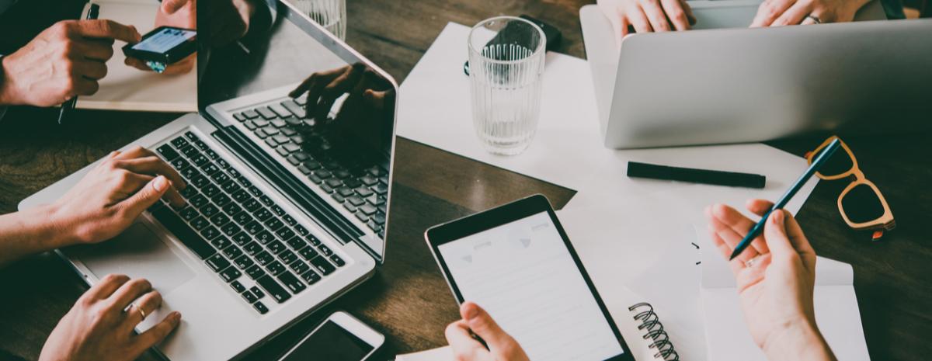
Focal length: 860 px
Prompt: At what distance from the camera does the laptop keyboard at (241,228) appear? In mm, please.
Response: Looks like 924 millimetres.

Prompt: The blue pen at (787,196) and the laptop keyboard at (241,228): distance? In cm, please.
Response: Estimated: 55.4 centimetres.

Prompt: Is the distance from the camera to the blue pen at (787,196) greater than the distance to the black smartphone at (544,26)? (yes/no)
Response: no

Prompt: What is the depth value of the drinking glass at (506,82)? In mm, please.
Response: Roughly 960 millimetres.

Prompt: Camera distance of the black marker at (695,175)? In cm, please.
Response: It's roughly 98.1 centimetres from the lens.

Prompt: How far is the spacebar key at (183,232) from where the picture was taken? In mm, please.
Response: The spacebar key at (183,232) sits about 926 millimetres away.

